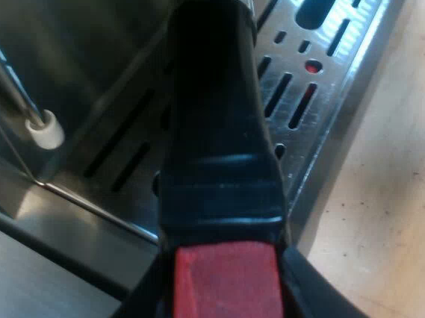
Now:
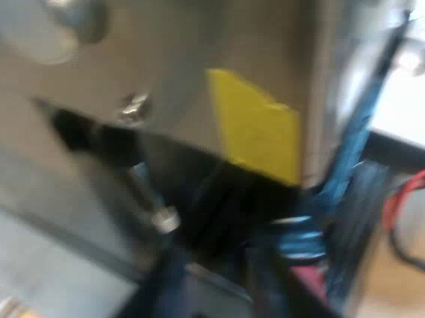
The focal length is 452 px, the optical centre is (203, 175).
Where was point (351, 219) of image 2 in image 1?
[311, 145]
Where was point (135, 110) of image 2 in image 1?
out of view
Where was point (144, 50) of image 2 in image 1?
out of view
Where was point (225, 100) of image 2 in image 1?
out of view
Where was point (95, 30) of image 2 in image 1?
out of view
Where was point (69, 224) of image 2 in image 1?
out of view
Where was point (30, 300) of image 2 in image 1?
out of view
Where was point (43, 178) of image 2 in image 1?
out of view
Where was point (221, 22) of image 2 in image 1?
out of view
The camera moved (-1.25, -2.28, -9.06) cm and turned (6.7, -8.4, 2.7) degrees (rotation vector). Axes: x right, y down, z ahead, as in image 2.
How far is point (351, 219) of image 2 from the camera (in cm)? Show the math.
Same point in image 1: (311, 145)
Lens distortion: small
With the camera's turn undone = (311, 145) rotated by (-6.7, 8.4, -2.7) degrees = (384, 191)
Disparity in x = 384 - 351 = 33 px
Pixels from centre = 384 - 203 = 181 px
Depth = (focal length × move right - pixels from centre × move ahead) / disparity = (452 × (-1.25) - 181 × (-9.06)) / 33 = (-565 - (-1639.86)) / 33 = 1074.86 / 33 = 32.6 cm
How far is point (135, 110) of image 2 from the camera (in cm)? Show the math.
Same point in image 1: out of view, so can't triangulate
Estimated depth ≈ 15.0 cm
